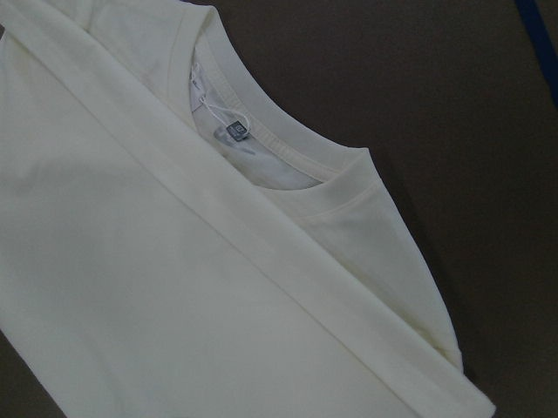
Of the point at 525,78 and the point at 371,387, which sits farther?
the point at 371,387

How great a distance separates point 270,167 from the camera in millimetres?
294

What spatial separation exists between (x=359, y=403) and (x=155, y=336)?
165 mm

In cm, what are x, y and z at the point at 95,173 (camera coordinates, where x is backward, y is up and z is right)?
(-34.0, 2.9, -15.6)

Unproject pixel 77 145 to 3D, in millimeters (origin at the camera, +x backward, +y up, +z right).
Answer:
(-344, 53, -173)

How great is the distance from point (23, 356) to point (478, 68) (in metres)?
0.442

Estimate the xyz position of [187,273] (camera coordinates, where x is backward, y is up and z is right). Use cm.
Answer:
(-31.5, -5.1, -7.2)

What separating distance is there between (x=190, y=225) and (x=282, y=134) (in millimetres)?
102

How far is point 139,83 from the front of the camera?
32.6 cm

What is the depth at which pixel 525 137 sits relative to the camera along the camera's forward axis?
0.240 m

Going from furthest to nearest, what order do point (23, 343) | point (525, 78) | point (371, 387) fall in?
point (23, 343), point (371, 387), point (525, 78)

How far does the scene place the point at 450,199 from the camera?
0.255 metres

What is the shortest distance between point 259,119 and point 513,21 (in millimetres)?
172

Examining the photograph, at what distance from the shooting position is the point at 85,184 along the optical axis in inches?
13.56

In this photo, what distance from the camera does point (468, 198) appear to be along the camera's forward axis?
0.823 feet

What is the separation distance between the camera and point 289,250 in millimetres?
286

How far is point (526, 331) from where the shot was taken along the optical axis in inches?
9.48

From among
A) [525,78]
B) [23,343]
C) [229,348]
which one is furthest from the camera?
[23,343]

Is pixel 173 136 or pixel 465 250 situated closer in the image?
pixel 465 250

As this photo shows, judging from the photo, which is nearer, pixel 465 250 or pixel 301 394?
pixel 465 250

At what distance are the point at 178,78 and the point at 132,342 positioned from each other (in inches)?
8.55

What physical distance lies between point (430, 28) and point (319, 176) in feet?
0.387

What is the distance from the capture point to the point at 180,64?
317mm
